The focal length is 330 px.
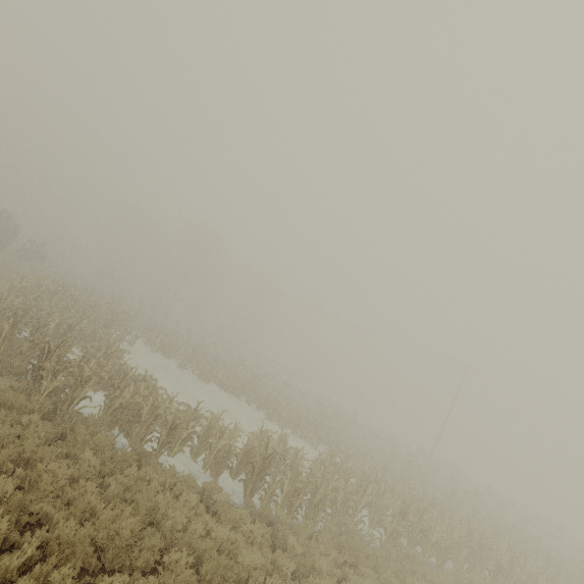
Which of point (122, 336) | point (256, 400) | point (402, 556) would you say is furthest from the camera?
point (256, 400)

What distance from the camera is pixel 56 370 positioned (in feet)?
31.4

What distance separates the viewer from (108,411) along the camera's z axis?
983cm

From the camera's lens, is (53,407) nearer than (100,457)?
No

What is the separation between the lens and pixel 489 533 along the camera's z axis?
51.1 ft

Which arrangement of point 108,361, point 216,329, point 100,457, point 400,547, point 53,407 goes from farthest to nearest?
point 216,329
point 108,361
point 400,547
point 53,407
point 100,457

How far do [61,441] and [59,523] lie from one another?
2850 mm

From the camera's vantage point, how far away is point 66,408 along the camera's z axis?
9.09 metres

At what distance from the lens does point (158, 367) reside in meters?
22.9

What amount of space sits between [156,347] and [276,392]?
9.70 meters

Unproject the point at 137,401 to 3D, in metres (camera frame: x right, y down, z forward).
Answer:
(-4.93, 3.50, 10.44)

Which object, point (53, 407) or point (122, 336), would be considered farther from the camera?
point (122, 336)

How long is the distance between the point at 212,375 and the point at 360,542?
15.3 m

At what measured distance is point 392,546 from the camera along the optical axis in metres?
11.1

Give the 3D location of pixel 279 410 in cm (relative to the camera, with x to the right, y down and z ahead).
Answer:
(-79, 779, 2137)

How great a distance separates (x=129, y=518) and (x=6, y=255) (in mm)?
32280

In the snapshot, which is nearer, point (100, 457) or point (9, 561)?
point (9, 561)

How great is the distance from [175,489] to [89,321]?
1430 centimetres

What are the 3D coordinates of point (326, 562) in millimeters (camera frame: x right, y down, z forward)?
(899, 7008, 8447)

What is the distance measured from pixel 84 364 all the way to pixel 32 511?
225 inches

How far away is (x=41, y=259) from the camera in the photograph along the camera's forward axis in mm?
33576
